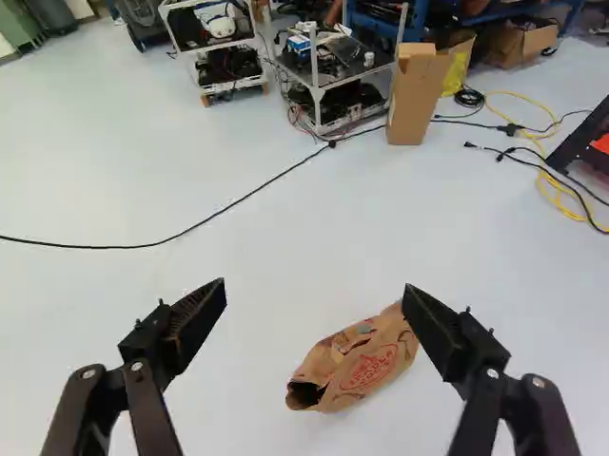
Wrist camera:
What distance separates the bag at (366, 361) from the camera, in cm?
Depth: 54.8cm.
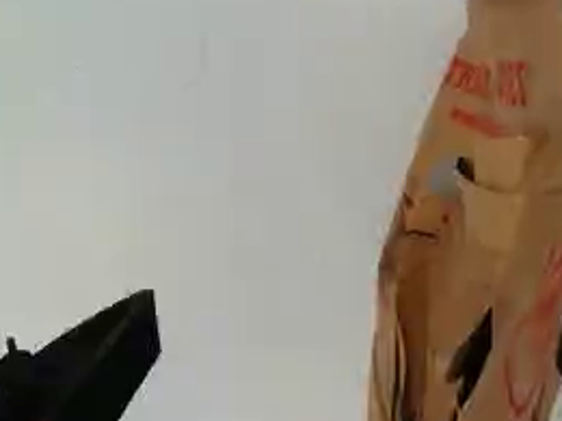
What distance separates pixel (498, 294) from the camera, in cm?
Depth: 18.0cm.
